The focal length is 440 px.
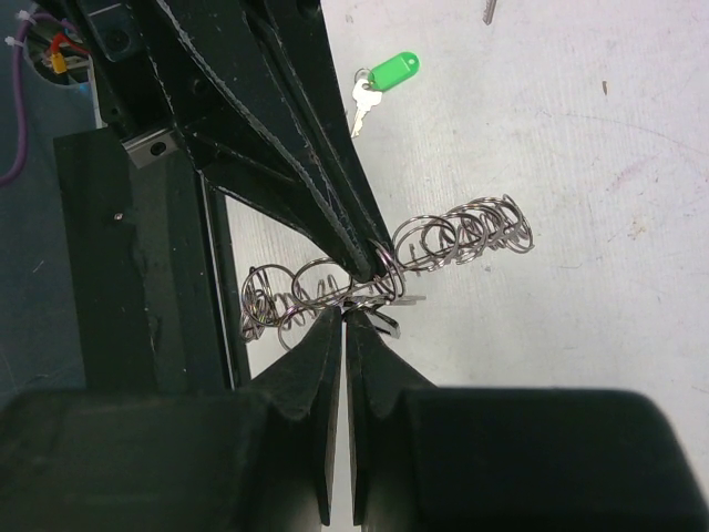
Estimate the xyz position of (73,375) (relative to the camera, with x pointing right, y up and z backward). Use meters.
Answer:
(-0.265, -0.105, -0.410)

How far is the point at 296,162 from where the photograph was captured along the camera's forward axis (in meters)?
0.124

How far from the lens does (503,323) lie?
37.4 centimetres

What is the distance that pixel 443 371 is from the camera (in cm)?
37.8

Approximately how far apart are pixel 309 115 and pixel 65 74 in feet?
1.362

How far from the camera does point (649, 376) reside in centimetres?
36.2

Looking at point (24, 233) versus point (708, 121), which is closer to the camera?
point (708, 121)

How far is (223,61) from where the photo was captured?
4.35 inches

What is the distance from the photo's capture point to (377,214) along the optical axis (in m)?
0.136

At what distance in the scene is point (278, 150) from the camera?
122mm

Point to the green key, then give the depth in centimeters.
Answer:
(392, 73), 38.3 centimeters

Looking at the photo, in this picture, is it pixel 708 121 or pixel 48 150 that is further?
pixel 48 150

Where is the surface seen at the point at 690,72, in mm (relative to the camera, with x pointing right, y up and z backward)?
(286, 162, -365)

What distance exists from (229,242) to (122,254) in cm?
10.4

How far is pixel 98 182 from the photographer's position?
411 mm

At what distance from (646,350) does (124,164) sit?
493 millimetres

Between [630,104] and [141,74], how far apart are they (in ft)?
1.277

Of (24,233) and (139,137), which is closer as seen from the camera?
(139,137)
